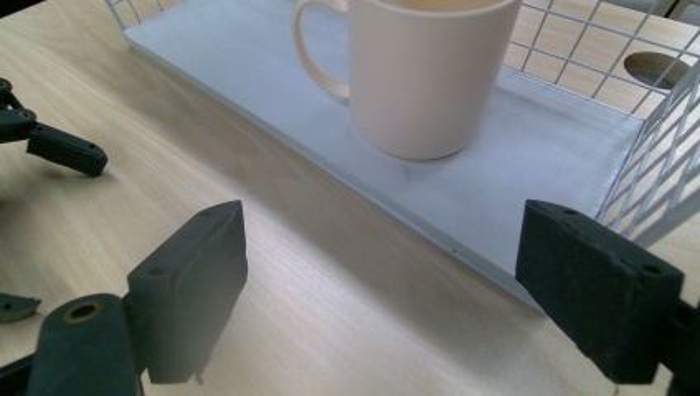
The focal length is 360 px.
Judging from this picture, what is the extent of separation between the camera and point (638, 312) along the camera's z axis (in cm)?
6.5

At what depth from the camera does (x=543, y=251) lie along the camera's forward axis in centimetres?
8.8

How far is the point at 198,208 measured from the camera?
0.735ft

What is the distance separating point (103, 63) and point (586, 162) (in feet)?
1.285

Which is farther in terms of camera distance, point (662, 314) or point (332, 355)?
point (332, 355)

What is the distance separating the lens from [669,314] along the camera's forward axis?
0.213ft

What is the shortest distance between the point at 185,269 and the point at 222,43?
0.287m

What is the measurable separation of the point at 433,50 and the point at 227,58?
195 mm

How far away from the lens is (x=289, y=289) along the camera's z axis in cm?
19.1

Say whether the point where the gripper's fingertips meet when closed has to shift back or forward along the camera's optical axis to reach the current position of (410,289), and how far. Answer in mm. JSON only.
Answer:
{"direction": "forward", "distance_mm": 76}

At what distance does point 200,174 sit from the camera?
0.788ft

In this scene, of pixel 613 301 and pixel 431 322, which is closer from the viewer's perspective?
pixel 613 301

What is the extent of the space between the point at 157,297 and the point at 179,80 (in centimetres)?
28.7

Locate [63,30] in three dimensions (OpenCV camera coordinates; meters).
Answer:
(-0.286, -0.167, 0.357)

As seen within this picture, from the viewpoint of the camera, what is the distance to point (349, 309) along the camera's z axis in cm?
18.3

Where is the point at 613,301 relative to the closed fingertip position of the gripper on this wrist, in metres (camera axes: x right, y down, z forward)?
(0.042, 0.014, -0.043)

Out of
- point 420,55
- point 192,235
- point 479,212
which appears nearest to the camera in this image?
point 192,235

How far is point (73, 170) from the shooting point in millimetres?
246

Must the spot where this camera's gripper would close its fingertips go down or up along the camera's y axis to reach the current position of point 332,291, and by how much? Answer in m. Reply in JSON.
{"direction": "down", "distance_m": 0.043}

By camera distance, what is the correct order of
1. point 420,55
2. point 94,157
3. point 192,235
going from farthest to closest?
point 94,157 > point 420,55 > point 192,235

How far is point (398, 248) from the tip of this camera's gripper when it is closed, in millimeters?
95

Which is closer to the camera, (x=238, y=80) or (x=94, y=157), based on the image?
(x=94, y=157)

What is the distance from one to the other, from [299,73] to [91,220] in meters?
0.172

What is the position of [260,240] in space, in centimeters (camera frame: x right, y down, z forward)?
(-5.2, 2.5, 20.9)

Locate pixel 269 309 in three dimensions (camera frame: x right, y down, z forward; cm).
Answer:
(-4.1, 5.8, 18.5)

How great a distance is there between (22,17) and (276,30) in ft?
0.941

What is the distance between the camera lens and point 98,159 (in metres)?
0.229
